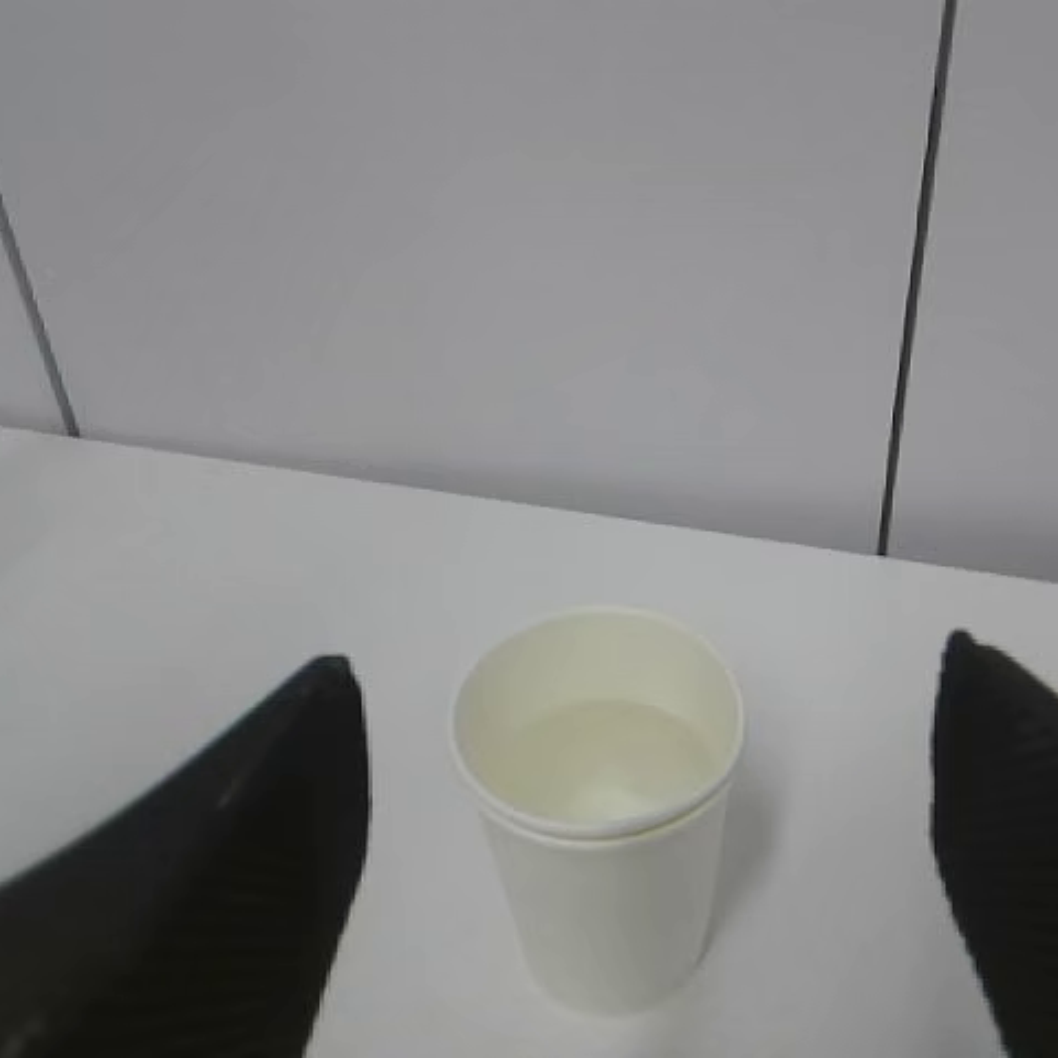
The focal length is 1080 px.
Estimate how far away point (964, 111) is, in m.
0.36
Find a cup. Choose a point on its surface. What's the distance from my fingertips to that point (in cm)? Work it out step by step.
Where the fingertips would meet: pixel (649, 715), depth ≈ 12.1 cm
Cup: pixel (598, 721), depth ≈ 31.1 cm
Ahead = object depth − fingertip depth = 31.1 − 12.1 = 19.0 cm
Right of the fingertips ≈ -1.6 cm
Down from the fingertips ≈ 4.2 cm
Distance = √(ahead² + right² + down²) = √(19.0² + (-1.6)² + 4.2²) = 19.5 cm
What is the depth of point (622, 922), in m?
0.26
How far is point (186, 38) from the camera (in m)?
0.42
